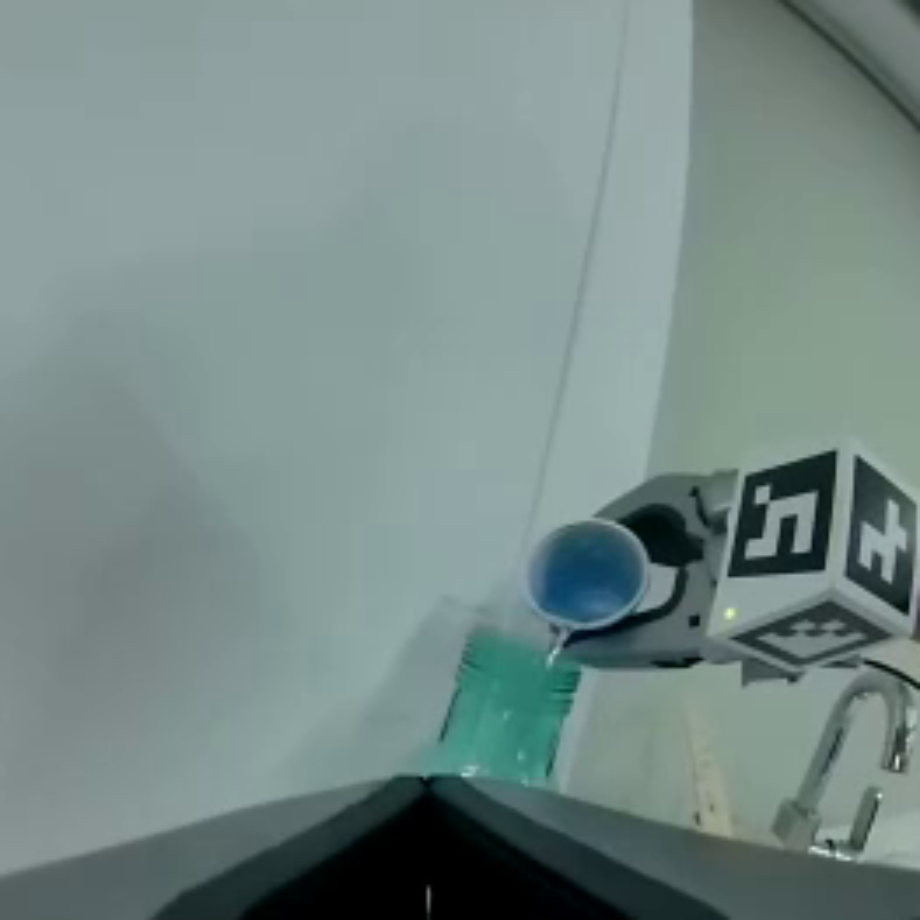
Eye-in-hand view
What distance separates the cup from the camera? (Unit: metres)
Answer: 0.316
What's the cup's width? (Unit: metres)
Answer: 0.074
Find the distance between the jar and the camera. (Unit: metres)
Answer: 0.252
